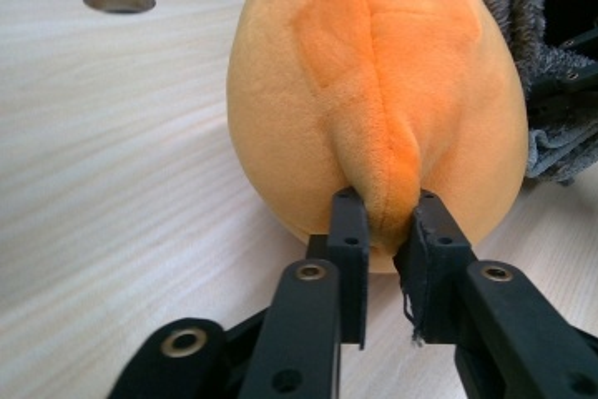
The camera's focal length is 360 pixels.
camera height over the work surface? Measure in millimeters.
142
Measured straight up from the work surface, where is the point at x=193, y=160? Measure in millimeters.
0
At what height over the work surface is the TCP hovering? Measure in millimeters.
57
